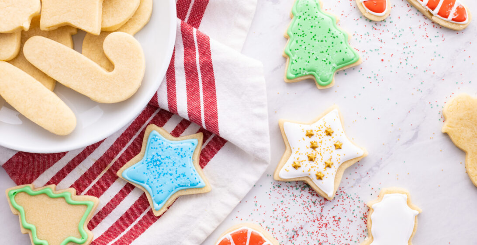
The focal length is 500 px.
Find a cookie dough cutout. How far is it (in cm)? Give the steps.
Location: (90, 70)
Edge pixels: (25, 57), (143, 75)
Size in pixels = sqrt((143 - 25)^2 + (75 - 57)^2) = 119 px
Real size: about 9.0 cm
Depth = focal length * real size / size in pixels = 500 * 9.0 / 119 = 37.8 cm
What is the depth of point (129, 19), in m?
0.393
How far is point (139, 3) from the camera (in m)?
0.389
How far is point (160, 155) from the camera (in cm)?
43.3
